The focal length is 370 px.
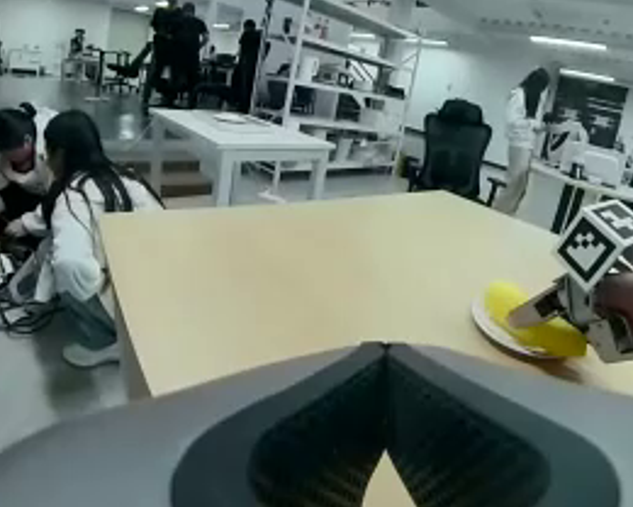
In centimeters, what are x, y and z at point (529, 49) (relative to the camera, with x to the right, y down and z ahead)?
(290.2, -270.4, 393.3)

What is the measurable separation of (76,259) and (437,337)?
0.927 meters

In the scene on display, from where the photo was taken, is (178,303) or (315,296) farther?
(315,296)

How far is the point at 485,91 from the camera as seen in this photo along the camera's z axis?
440.8 cm

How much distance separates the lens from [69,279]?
3.105ft

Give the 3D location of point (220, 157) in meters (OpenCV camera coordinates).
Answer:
(-0.352, -0.334, 1.281)

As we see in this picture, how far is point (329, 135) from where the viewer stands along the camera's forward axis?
12.362ft

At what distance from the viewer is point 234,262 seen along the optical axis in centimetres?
55.5

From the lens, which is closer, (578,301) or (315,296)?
(578,301)

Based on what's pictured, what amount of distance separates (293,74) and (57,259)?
2.622 metres

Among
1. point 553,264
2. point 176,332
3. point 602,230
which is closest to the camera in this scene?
point 602,230

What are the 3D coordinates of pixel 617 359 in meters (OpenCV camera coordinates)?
(0.312, 0.132, 0.321)

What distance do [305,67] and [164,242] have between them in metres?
3.040

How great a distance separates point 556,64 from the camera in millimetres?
3923

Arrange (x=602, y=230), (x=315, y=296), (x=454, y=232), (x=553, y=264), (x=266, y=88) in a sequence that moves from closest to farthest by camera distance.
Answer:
(x=602, y=230)
(x=315, y=296)
(x=553, y=264)
(x=454, y=232)
(x=266, y=88)

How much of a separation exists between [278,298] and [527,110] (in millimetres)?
2810

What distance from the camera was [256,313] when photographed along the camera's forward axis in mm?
456

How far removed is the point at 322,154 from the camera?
159.1cm

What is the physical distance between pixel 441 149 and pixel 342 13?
2011 mm

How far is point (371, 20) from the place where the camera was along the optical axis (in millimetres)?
3240

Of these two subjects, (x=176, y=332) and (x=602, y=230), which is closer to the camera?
(x=602, y=230)

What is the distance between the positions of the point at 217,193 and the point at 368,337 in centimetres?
105.4

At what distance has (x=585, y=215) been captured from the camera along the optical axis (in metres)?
0.323
